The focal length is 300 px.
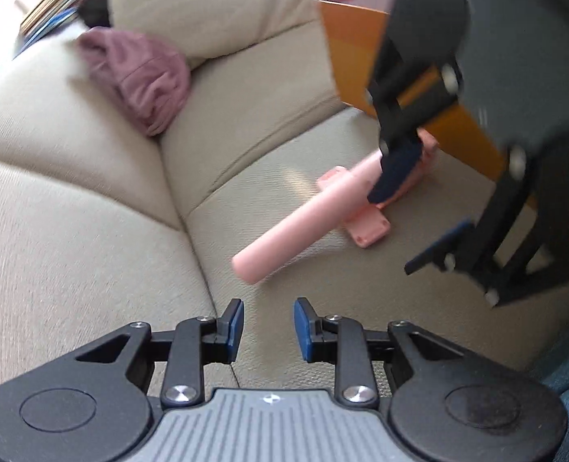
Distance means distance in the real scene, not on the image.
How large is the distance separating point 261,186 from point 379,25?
183 mm

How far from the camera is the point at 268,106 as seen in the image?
33.9 cm

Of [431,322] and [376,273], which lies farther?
[376,273]

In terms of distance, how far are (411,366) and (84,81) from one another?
1.632ft

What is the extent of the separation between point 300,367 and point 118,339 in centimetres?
15.1

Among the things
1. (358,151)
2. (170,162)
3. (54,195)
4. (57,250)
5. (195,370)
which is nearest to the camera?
(195,370)

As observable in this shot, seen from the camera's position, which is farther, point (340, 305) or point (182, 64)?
point (182, 64)

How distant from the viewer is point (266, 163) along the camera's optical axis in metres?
0.301

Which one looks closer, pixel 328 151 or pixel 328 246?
pixel 328 246

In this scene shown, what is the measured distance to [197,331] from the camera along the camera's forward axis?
0.091 meters

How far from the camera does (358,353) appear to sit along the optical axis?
0.080 m

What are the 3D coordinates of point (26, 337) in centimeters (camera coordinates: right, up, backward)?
(-13.2, -5.4, -10.4)

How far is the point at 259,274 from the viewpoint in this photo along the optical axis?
22.7 centimetres

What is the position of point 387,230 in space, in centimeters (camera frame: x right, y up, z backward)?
(7.6, 0.1, -21.4)

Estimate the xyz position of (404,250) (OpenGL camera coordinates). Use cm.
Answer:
(8.6, -1.4, -20.4)

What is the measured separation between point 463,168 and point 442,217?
0.054 meters

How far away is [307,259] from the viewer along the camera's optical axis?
238 millimetres

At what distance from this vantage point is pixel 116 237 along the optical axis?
21.8cm

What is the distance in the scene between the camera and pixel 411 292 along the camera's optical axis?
0.189 meters

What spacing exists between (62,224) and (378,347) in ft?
0.717

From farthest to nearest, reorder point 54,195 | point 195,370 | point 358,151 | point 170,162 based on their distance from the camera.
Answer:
point 170,162, point 358,151, point 54,195, point 195,370

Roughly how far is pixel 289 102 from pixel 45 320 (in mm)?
319

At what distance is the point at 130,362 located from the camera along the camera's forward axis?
6.7cm
